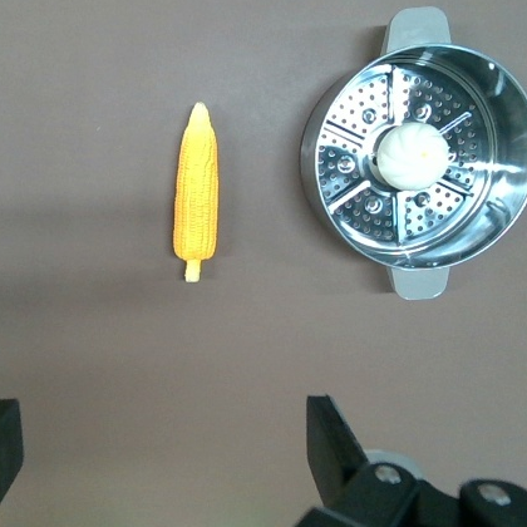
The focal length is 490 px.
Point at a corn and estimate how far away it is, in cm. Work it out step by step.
Position in the image: (197, 193)
Endpoints: (193, 281), (200, 103)
Size in pixels = √((200 − 193)² + (281 − 103)²) = 178 px
True size ≈ 20.6 cm
Depth = focal length × true size / size in pixels = 490 × 20.6 / 178 = 56.7 cm
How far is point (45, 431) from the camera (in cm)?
64.1
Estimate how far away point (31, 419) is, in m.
0.638
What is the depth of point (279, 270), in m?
0.605
